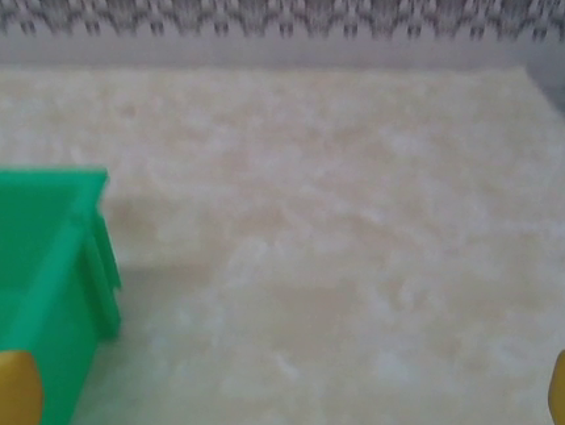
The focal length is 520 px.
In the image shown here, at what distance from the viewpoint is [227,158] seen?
38.2 cm

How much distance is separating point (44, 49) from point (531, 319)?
465 mm

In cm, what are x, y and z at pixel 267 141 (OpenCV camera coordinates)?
(-1.2, -5.5, 39.9)

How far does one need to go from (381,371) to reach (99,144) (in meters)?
0.270

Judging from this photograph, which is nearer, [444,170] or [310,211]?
[310,211]

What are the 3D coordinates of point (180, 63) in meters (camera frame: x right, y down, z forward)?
(-0.098, -0.143, 0.493)

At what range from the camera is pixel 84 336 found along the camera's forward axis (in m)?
0.237

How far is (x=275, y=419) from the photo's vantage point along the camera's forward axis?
9.16 inches

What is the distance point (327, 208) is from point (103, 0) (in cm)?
28.9

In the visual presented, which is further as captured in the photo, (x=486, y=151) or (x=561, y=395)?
(x=486, y=151)

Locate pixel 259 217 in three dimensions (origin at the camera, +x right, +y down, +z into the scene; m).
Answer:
(-0.015, 0.003, 0.333)

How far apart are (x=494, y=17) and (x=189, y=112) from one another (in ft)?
0.958

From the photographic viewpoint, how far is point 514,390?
24.2cm

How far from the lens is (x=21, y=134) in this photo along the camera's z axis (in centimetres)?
40.5

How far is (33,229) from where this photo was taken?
0.253m

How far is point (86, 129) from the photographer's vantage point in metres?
0.410

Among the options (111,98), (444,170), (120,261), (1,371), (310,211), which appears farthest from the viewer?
(111,98)

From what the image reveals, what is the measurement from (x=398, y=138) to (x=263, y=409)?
0.800 feet

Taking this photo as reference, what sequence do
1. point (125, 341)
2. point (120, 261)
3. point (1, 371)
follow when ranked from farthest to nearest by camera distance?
point (120, 261)
point (125, 341)
point (1, 371)

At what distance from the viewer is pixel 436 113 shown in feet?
1.419

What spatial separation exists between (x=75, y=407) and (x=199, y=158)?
0.641ft

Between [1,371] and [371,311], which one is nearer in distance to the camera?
[1,371]

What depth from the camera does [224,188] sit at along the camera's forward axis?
0.355 meters
